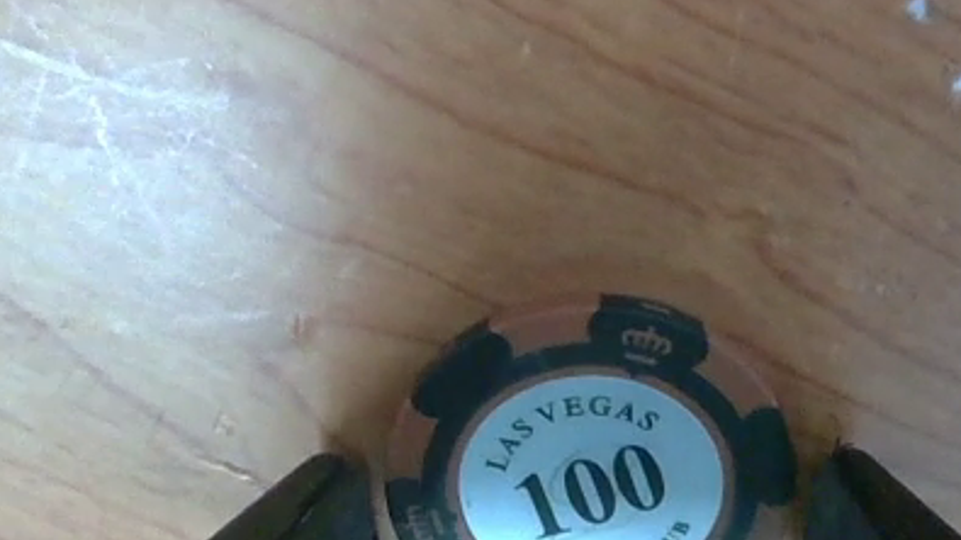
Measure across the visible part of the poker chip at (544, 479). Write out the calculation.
Actual span ≈ 3.9 cm
Edge pixels: (387, 502), (789, 444)
Span in the image = √((789 − 387)² + (502 − 444)²) = 406 px
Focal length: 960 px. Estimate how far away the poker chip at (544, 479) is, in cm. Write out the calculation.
Distance = focal length × actual span ÷ span in the image = 960 × 3.9 ÷ 406 = 9.2 cm
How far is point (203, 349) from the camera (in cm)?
9.1
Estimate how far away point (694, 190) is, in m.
0.085
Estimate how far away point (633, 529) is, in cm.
9.0
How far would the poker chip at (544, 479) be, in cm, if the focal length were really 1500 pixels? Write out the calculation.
Distance = focal length × actual span ÷ span in the image = 1500 × 3.9 ÷ 406 = 14.4 cm
